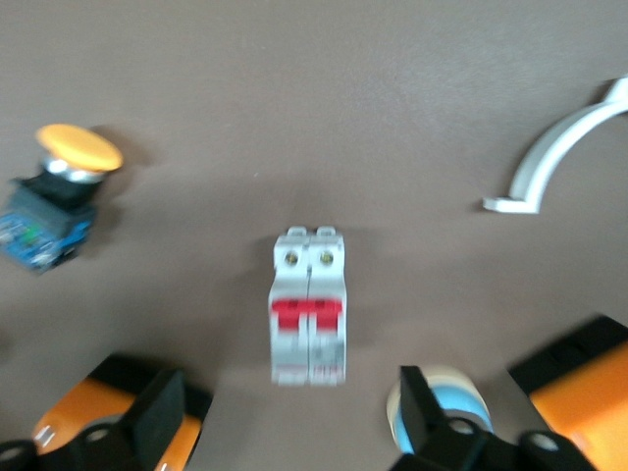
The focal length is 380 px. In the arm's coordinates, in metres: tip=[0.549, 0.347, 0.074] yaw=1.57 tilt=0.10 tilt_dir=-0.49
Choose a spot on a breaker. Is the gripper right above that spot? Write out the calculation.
Breaker: at (308, 291)
Where the gripper would land: (294, 358)
Offset right in the image ≈ 0.006 m
Offset up in the image ≈ 0.031 m
Image right, in the arm's axes = (cos(yaw), sin(yaw)) = (cos(1.57), sin(1.57)) = (0.001, 1.000)
Image up, in the arm's axes = (-sin(yaw), cos(yaw)) = (-1.000, 0.001)
Move = offset right · image right + offset up · image up = 0.006 · (0.001, 1.000) + 0.031 · (-1.000, 0.001) = (-0.031, 0.006) m
Target = tip + move = (0.549, 0.347) + (-0.031, 0.006) = (0.518, 0.353) m
Distance to move = √((-0.031)² + 0.006²) = 0.032 m
Lined up (within 0.02 m)? 0.032 ≥ 0.02, so no
